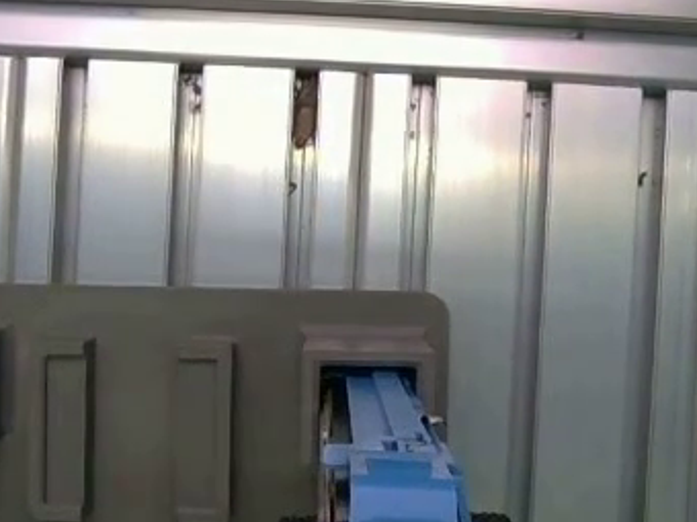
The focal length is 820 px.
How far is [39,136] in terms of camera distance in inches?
10.90

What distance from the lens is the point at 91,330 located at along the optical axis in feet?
0.88

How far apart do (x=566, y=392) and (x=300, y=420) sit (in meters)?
0.09

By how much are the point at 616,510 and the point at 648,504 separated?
0.01 m

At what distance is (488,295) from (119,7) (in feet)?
0.53

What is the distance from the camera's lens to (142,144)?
10.94 inches

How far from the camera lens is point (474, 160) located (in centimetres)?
27.9

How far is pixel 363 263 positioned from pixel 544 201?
0.216 ft

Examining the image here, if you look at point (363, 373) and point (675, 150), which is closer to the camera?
point (363, 373)

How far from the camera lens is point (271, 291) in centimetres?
26.9

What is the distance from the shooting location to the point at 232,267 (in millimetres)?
278

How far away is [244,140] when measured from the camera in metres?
0.28

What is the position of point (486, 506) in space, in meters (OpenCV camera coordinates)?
(0.047, 0.084, 0.280)

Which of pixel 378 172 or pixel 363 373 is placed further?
pixel 378 172

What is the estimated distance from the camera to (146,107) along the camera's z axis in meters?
0.28

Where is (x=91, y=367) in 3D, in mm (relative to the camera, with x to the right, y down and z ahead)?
(-84, 35, 265)

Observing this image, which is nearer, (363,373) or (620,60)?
(363,373)

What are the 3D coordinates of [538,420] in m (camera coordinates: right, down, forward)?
(0.065, 0.054, 0.280)

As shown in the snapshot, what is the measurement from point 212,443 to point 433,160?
11.9 centimetres

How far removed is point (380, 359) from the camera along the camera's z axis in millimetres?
233

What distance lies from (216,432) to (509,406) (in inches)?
3.92
